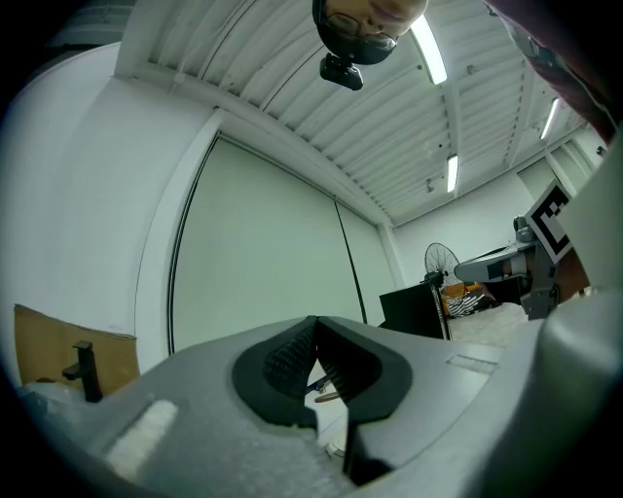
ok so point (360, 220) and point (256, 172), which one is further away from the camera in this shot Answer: Point (360, 220)
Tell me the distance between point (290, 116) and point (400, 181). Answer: 2.24 meters
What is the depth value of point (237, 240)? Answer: 0.88 meters
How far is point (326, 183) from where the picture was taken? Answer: 1.93 meters
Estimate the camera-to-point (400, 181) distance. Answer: 2.43 meters
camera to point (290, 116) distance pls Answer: 1.27 meters
